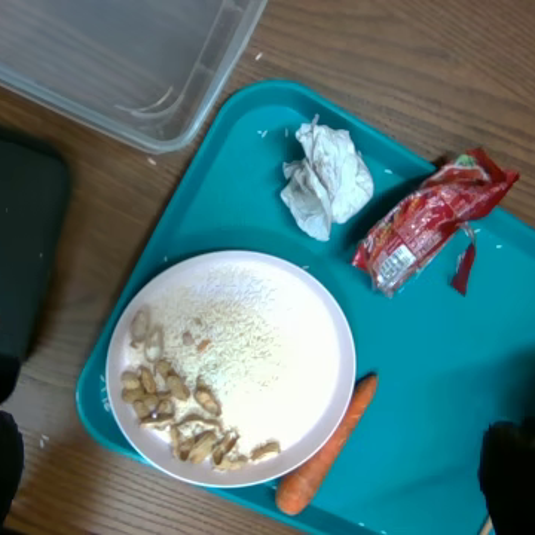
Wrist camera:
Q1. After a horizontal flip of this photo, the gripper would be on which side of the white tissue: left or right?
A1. right

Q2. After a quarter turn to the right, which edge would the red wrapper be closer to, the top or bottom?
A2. bottom

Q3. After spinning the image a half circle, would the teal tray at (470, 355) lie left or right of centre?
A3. left

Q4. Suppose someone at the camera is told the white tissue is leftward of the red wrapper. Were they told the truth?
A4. yes

